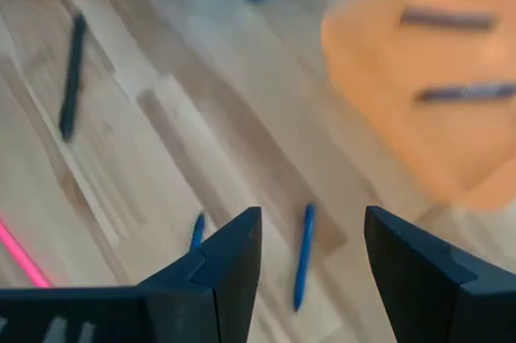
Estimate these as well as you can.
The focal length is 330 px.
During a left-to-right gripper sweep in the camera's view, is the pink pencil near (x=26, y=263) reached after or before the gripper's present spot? before
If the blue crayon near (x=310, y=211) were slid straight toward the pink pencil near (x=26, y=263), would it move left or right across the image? left
